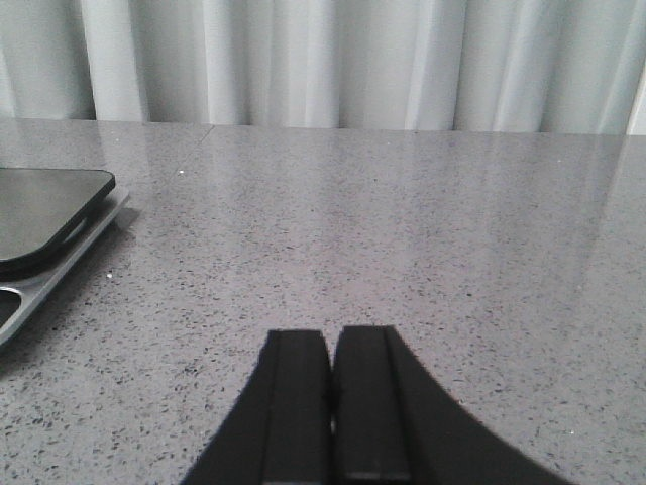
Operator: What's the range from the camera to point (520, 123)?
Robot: 695 mm
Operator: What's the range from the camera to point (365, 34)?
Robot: 664 mm
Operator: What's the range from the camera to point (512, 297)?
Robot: 310 mm
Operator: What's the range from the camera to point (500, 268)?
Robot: 343 mm
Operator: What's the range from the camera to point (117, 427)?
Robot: 211 mm
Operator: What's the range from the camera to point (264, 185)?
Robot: 476 mm
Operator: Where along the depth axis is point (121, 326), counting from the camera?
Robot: 273 mm
